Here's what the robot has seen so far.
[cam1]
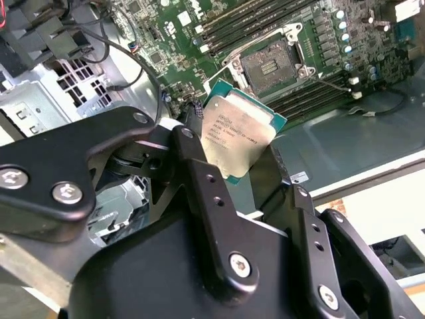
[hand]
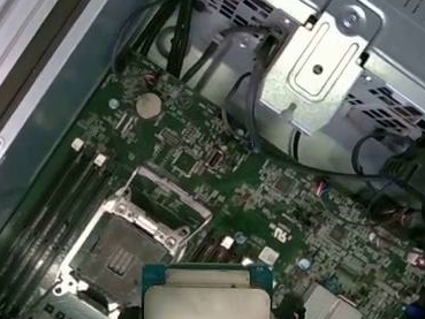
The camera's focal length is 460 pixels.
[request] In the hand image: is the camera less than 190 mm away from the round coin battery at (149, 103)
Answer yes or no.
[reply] No.
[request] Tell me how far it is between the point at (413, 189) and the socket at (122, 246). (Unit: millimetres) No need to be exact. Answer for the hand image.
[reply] 213
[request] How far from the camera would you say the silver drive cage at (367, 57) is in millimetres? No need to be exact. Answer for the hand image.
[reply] 288
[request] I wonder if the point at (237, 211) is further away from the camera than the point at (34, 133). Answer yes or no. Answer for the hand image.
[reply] Yes.
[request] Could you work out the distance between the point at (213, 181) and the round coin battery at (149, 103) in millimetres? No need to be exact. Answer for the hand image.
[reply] 79
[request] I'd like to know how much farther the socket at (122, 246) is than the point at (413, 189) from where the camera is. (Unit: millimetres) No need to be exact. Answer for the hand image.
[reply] 54
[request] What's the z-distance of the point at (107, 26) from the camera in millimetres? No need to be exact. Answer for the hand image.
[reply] 264
